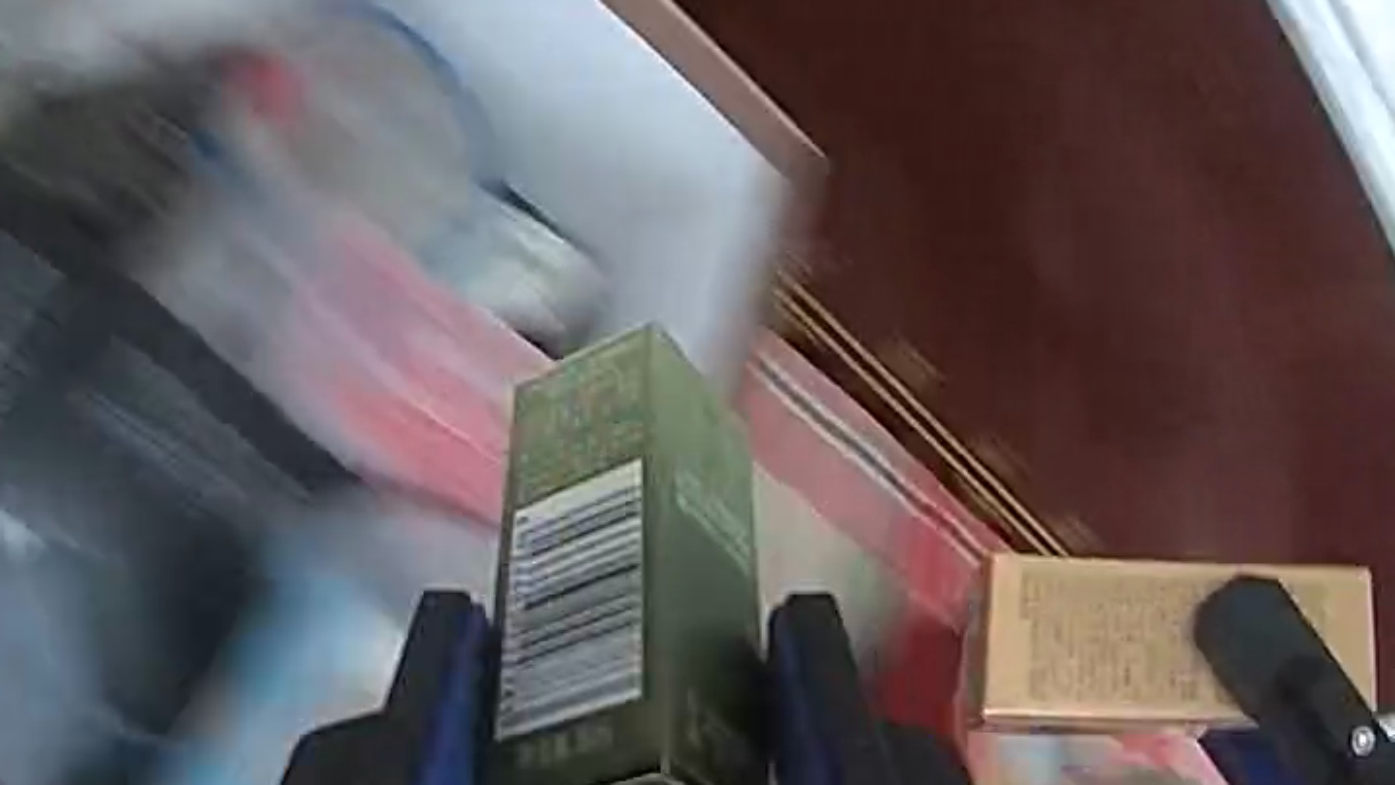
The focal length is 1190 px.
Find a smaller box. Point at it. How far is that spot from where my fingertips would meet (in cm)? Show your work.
Where the fingertips would meet: at (624, 631), depth: about 13.1 cm
Smaller box: at (620, 735), depth: about 10.2 cm
Forward = object depth - fingertip depth = 10.2 - 13.1 = -2.9 cm
Right of the fingertips: about 0.0 cm
Down from the fingertips: about 0.2 cm
Straight-line distance = sqrt(forward^2 + right^2 + down^2) = sqrt((-2.9)^2 + 0.0^2 + 0.2^2) = 2.9 cm
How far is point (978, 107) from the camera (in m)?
0.39
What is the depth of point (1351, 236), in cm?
38.1
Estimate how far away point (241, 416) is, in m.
0.21
